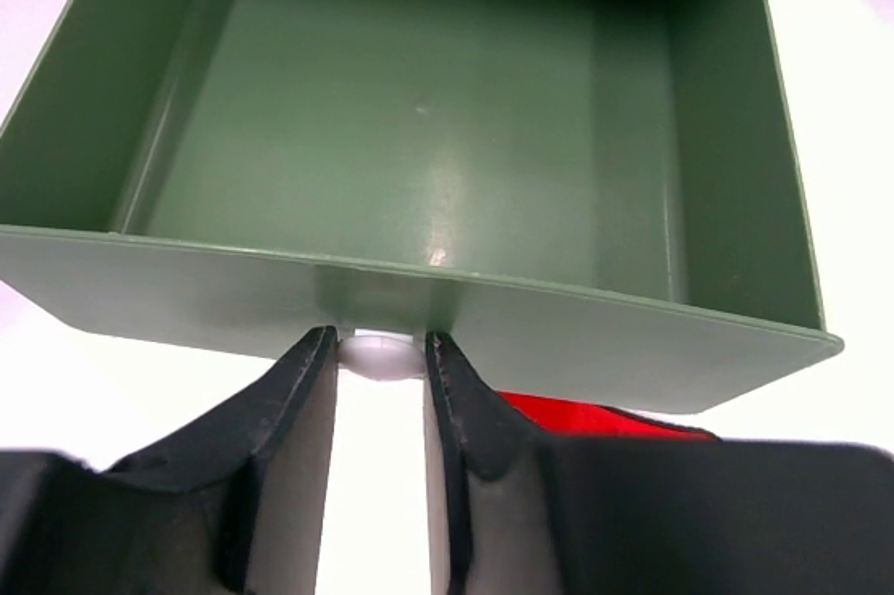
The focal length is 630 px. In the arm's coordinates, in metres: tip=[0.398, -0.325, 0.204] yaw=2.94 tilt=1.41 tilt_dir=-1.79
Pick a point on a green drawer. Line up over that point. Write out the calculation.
Green drawer: at (376, 289)
Going straight down, the gripper lands at: (377, 345)
Error right in the picture ≈ -0.001 m
Error up in the picture ≈ 0.000 m
Picture right, in the arm's axes = (cos(yaw), sin(yaw)) = (cos(2.94), sin(2.94)) = (-0.980, 0.200)
Picture up, in the arm's axes = (-sin(yaw), cos(yaw)) = (-0.200, -0.980)
Move = error right × picture right + error up × picture up = -0.001 × (-0.980, 0.200) + 0.000 × (-0.200, -0.980) = (0.001, 0.000) m
Goal = tip + move = (0.398, -0.325) + (0.001, 0.000) = (0.399, -0.325) m
Distance to move = √(0.001² + 0.000²) = 0.001 m
Lined up before moving (within 0.02 m)? 0.001 < 0.02, so yes
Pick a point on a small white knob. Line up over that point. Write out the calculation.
Small white knob: at (376, 352)
Going straight down, the gripper lands at: (377, 345)
Error right in the picture ≈ -0.001 m
Error up in the picture ≈ -0.006 m
Picture right, in the arm's axes = (cos(yaw), sin(yaw)) = (cos(2.94), sin(2.94)) = (-0.980, 0.200)
Picture up, in the arm's axes = (-sin(yaw), cos(yaw)) = (-0.200, -0.980)
Move = error right × picture right + error up × picture up = -0.001 × (-0.980, 0.200) + (-0.006) × (-0.200, -0.980) = (0.002, 0.006) m
Goal = tip + move = (0.398, -0.325) + (0.002, 0.006) = (0.400, -0.319) m
Distance to move = √(0.002² + 0.006²) = 0.006 m
Lined up before moving (within 0.02 m)? 0.006 < 0.02, so yes
